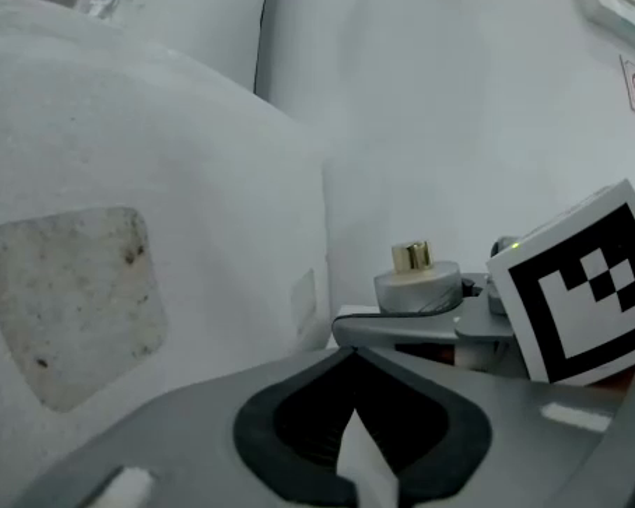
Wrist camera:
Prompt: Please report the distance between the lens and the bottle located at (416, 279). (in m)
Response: 0.129

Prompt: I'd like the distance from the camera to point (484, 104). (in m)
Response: 0.178

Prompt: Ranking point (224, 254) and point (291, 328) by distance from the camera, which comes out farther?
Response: point (291, 328)

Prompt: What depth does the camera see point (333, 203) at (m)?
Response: 0.270

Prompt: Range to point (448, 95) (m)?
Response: 0.191

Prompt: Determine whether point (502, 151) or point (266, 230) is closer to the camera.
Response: point (266, 230)

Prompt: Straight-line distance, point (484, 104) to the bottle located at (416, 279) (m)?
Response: 0.252

